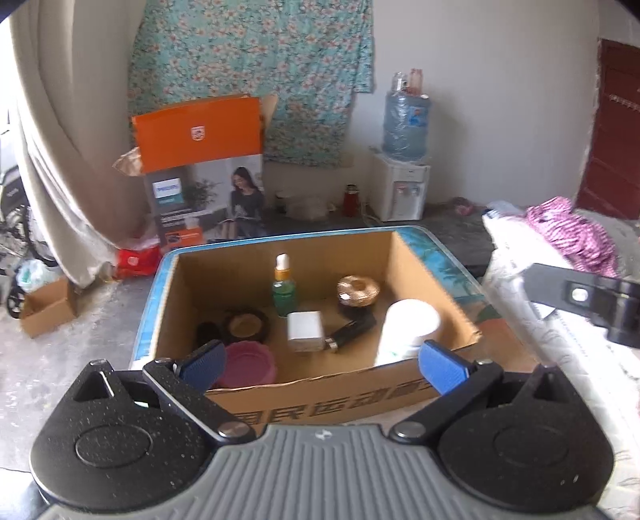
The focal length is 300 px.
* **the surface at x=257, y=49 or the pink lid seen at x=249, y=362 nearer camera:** pink lid seen at x=249, y=362
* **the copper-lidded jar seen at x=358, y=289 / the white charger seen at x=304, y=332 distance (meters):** 0.104
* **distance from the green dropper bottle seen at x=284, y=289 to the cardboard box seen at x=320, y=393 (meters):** 0.196
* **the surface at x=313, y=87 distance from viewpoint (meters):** 1.426
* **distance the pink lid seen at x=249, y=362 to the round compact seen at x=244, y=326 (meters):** 0.063
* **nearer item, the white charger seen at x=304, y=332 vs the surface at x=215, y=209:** white charger seen at x=304, y=332
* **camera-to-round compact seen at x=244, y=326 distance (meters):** 0.413
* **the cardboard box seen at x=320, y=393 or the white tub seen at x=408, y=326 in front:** cardboard box
